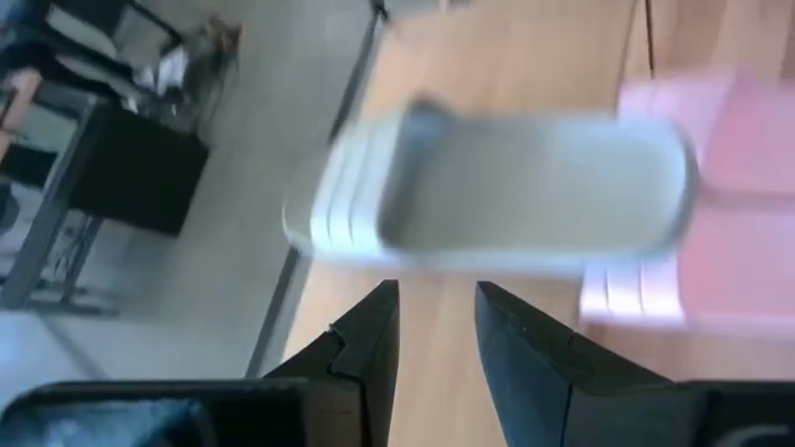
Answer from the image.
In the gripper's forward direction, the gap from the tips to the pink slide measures fifteen centimetres.
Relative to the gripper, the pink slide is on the right.
